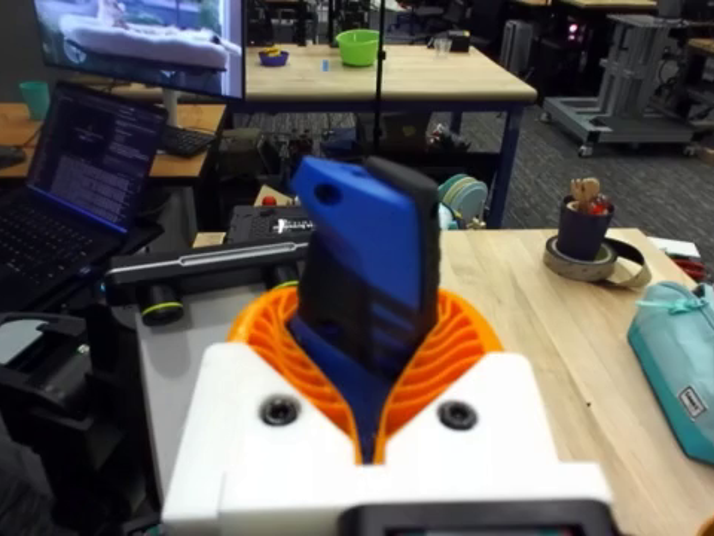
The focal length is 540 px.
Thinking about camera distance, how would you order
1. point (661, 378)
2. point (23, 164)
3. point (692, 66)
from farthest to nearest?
point (692, 66)
point (23, 164)
point (661, 378)

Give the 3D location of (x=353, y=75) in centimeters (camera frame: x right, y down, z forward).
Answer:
(-1.6, -78.8, 221.1)

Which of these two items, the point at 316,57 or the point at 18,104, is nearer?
the point at 18,104

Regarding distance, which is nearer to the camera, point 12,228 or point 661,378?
point 661,378

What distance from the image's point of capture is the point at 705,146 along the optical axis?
3.651 meters

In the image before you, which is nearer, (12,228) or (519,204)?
(12,228)

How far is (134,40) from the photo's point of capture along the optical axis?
1.372 meters

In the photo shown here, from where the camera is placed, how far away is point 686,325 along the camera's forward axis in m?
0.611

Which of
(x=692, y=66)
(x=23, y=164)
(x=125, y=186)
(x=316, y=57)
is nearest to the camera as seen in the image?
(x=125, y=186)

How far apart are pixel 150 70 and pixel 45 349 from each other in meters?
1.216

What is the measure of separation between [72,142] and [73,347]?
27.09 inches

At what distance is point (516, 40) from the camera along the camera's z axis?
15.215ft

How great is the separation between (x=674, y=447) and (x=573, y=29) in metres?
4.576

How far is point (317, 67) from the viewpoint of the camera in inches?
89.90

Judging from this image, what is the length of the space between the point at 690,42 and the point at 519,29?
4.441ft

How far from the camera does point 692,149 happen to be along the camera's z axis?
365.0 centimetres

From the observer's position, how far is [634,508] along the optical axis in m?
0.504

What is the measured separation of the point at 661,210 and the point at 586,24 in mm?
2121

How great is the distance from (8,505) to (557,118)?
3.829 m

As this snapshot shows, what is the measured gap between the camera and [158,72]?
139.4cm

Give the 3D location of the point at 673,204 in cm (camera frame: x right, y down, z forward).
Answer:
(172.9, -34.7, 299.3)

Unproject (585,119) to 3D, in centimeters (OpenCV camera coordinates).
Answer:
(153.7, -99.9, 366.9)

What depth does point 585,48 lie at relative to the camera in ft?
14.355
